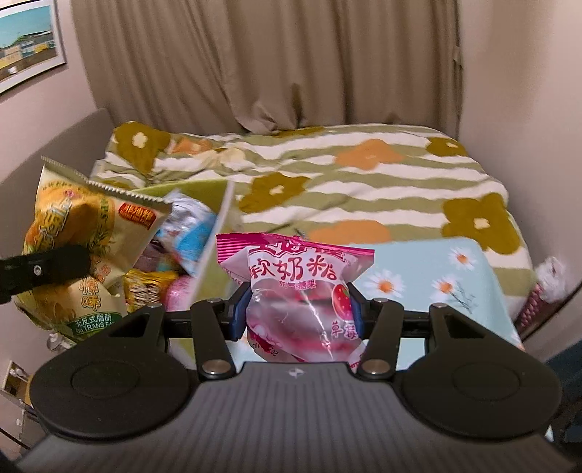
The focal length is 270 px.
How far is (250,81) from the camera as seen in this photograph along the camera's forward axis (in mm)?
1242

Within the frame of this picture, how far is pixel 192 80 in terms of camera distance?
1279 mm

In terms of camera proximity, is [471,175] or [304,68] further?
[304,68]

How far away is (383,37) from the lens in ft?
3.515

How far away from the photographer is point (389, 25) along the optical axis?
101.4cm

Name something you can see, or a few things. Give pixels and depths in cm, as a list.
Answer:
- bed (364, 189): 88.5 cm
- pink candy bag (302, 291): 11.8 cm

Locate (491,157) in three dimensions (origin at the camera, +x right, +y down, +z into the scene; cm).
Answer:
(91.1, -31.3, 98.2)

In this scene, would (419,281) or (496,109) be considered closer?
(419,281)

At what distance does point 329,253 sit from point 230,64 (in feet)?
4.366

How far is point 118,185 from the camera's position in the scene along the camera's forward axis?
102.4 centimetres

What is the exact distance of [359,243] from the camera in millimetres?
710

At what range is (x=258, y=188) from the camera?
987 millimetres

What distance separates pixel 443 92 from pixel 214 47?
1246 mm

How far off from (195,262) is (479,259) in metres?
0.442

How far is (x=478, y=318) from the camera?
30.9cm

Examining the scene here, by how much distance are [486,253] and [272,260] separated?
0.709m

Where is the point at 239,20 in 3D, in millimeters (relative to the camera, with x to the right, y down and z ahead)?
(-272, -1003, 1025)

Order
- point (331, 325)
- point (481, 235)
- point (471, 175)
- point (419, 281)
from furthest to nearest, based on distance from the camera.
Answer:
1. point (471, 175)
2. point (481, 235)
3. point (419, 281)
4. point (331, 325)
